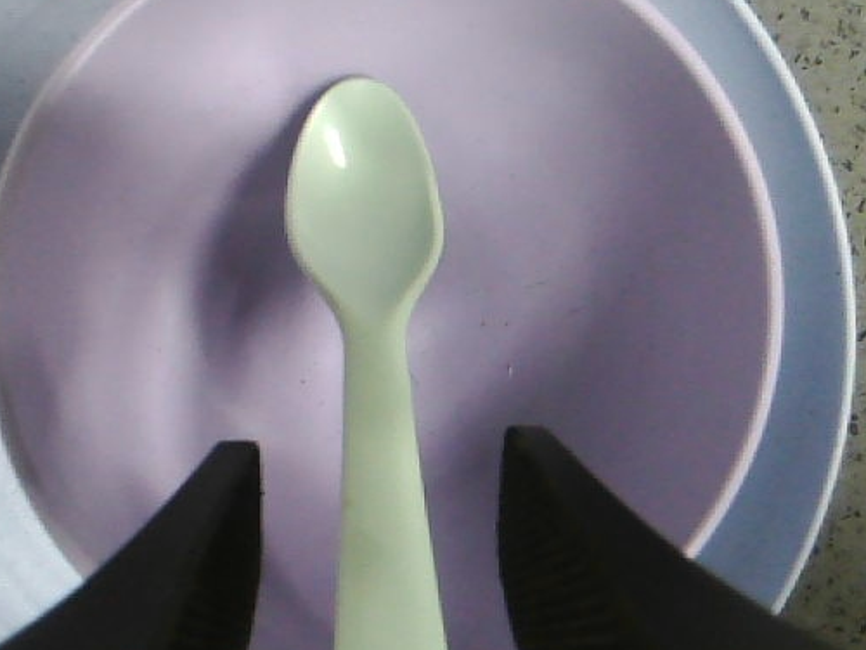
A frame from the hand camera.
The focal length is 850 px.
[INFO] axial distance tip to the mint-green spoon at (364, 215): 3 inches
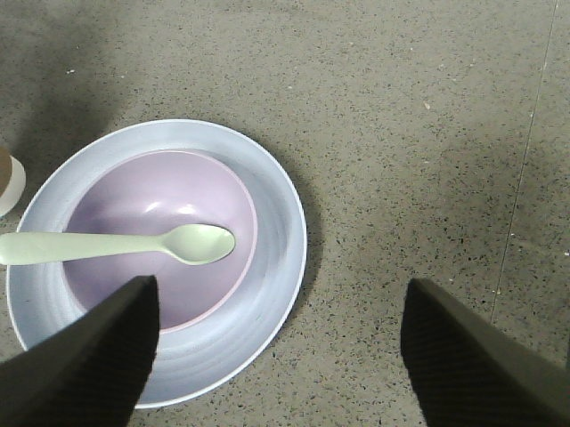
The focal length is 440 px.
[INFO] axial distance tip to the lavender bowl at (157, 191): 9 inches
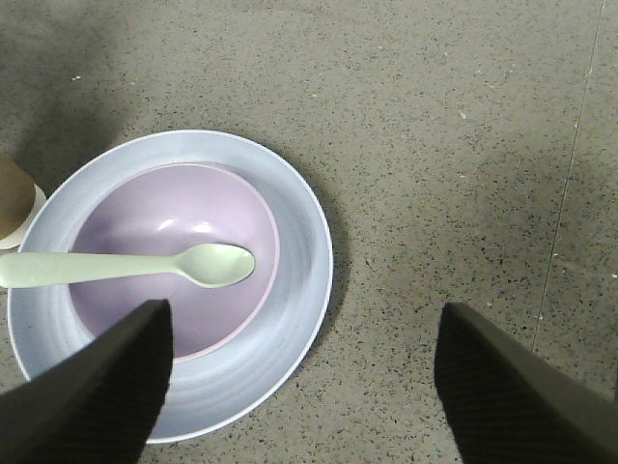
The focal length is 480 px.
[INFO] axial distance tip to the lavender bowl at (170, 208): 9 inches
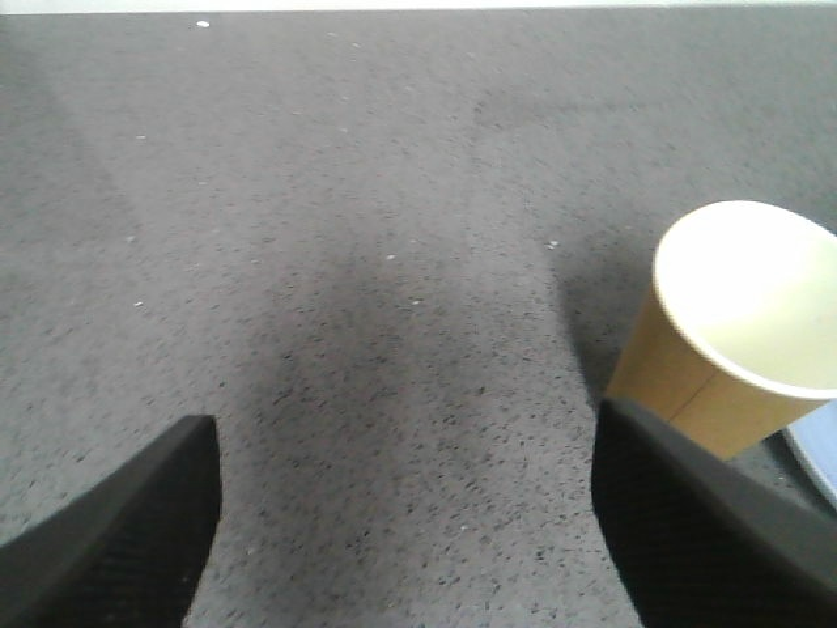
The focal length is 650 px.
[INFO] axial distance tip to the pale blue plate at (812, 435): 7 inches
